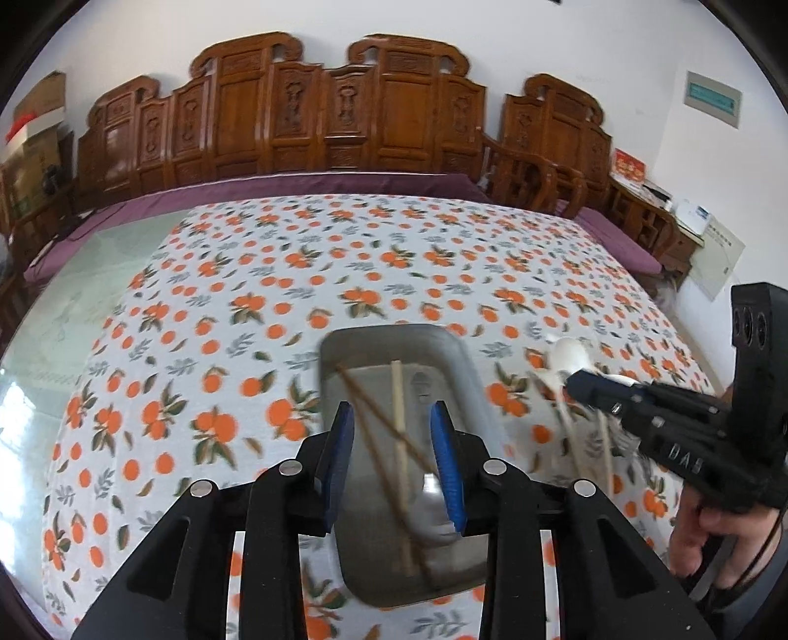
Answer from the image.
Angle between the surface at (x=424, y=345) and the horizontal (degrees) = 89
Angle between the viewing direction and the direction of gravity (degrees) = 47
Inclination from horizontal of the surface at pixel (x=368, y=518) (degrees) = 1
